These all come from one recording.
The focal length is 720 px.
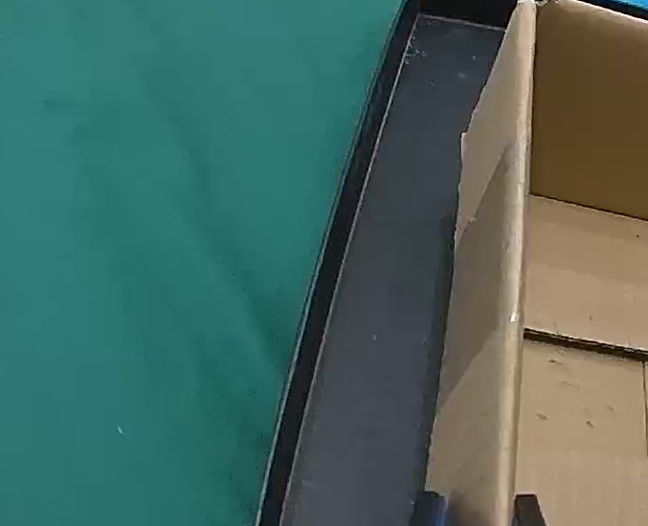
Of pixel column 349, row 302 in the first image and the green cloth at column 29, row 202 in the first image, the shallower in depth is pixel column 349, row 302 in the first image.
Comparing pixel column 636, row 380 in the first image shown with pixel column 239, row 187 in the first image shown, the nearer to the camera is pixel column 636, row 380 in the first image shown.
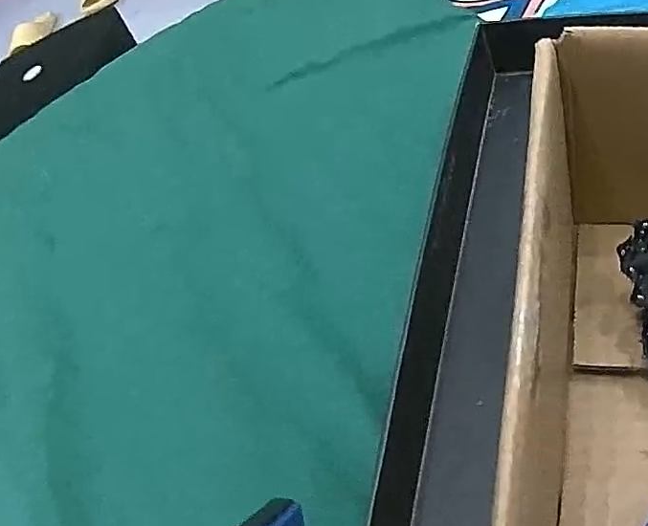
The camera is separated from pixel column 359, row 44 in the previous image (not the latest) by 14.2 inches.
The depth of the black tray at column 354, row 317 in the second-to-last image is 10.5 inches.
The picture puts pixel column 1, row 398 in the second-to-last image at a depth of 10.1 inches.
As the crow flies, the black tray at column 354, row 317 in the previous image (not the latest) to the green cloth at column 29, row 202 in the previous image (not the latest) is 6.4 inches.
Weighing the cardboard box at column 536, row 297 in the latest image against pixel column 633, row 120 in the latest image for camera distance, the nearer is the cardboard box at column 536, row 297 in the latest image.
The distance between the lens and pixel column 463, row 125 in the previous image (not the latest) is 12.6 inches.
